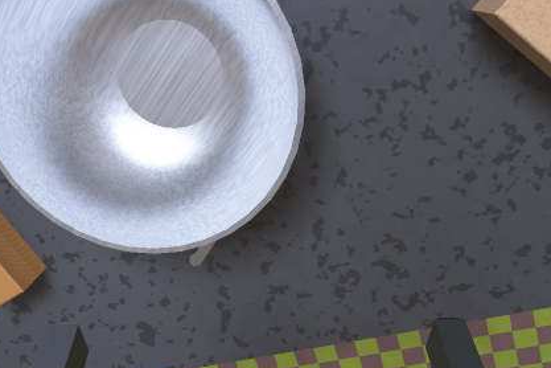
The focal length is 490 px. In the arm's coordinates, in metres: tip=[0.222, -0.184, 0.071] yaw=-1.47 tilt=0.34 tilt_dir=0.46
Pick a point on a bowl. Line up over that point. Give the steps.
Bowl: pixel (135, 81)
Going straight down, the gripper lands at: (282, 176)
Offset right in the picture ≈ -0.089 m
Offset up in the picture ≈ 0.031 m
Picture right, in the arm's axes = (cos(yaw), sin(yaw)) = (cos(-1.47), sin(-1.47)) = (0.101, -0.995)
Picture up, in the arm's axes = (-sin(yaw), cos(yaw)) = (0.995, 0.101)
Move = offset right × picture right + offset up × picture up = -0.089 × (0.101, -0.995) + 0.031 × (0.995, 0.101) = (0.022, 0.092) m
Goal = tip + move = (0.222, -0.184) + (0.022, 0.092) = (0.244, -0.092) m
Distance to move = √(0.022² + 0.092²) = 0.095 m
Lined up already (within 0.02 m)? 0.095 ≥ 0.02, so no
